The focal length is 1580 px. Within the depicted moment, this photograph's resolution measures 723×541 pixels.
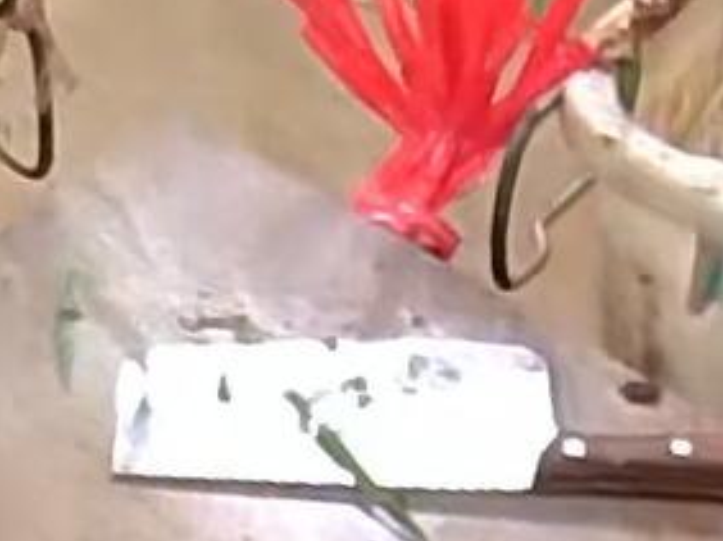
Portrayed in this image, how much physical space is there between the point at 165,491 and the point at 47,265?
0.449 ft

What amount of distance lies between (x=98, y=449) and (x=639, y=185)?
0.856 feet

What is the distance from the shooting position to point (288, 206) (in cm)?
75.6

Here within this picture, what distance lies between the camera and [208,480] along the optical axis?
25.18 inches

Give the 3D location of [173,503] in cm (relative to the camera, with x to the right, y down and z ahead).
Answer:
(-7.5, 9.2, 63.3)

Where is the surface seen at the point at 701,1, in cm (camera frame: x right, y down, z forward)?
(17.1, -13.7, 81.4)

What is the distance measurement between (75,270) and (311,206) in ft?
0.38

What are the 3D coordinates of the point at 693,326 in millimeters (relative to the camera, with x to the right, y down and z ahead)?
(156, 26, 773)

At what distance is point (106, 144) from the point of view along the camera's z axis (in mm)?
1288

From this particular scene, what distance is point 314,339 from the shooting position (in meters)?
0.69

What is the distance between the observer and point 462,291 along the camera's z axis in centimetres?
72.3

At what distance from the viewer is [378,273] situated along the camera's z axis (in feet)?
2.38

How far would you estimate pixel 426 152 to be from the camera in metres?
0.77

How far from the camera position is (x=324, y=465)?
642 mm

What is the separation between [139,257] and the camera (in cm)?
72.7
